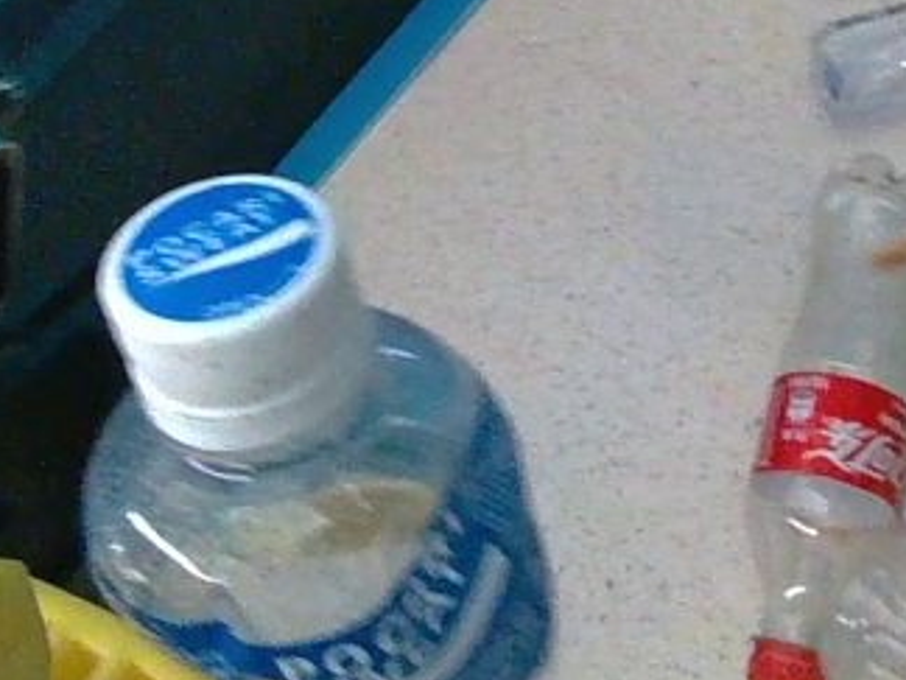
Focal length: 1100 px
A rangefinder aimed at the blue-labelled bottle located at column 308, row 513 accidentally measured the red-labelled bottle located at column 834, row 443 instead. Is the resulting reading for the blue-labelled bottle located at column 308, row 513 too high or too low?
A. too low
B. too high
-> B
The red-labelled bottle located at column 834, row 443 lands on which side, left or right, if the image is flipped side-to-side?
A. left
B. right
-> A
Which direction, right or left, should a viewer glance to move from the blue-labelled bottle located at column 308, row 513 over to the red-labelled bottle located at column 834, row 443 in this picture?
A. left
B. right
-> B
Relative to the blue-labelled bottle located at column 308, row 513, does the red-labelled bottle located at column 834, row 443 belong to the foreground or the background of the shot?
A. the background
B. the foreground
-> A
